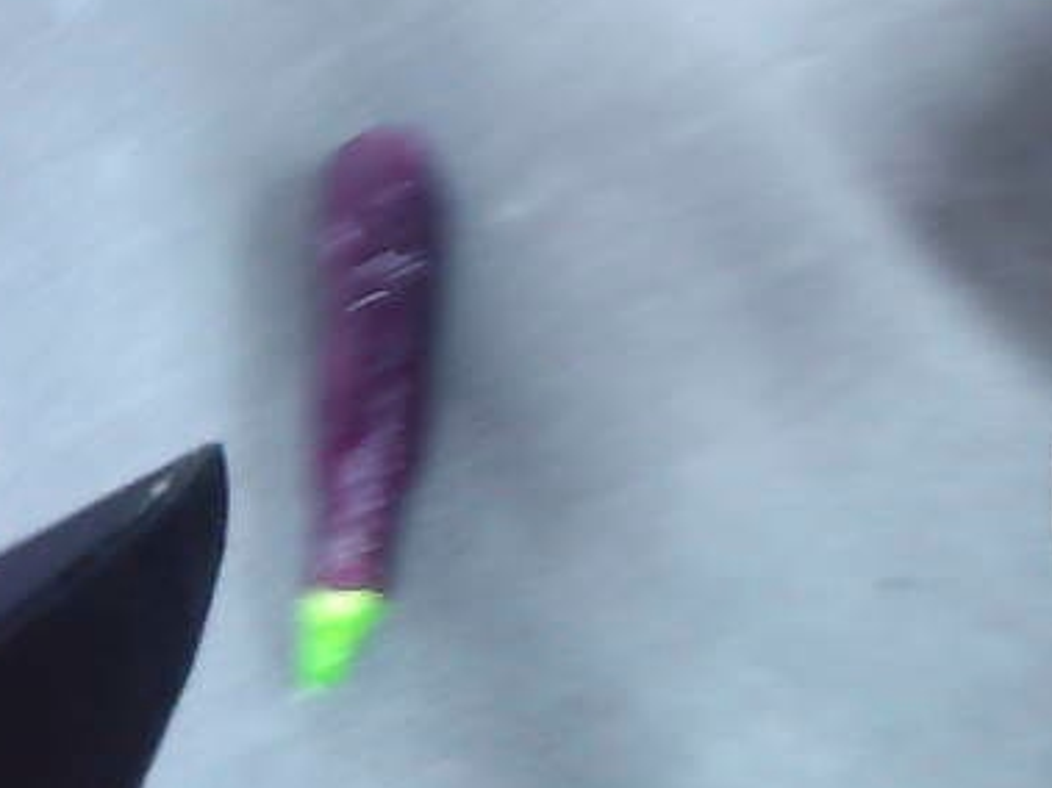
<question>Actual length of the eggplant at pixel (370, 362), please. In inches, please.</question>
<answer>6.8 in</answer>
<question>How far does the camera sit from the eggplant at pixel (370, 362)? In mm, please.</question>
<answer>382 mm</answer>
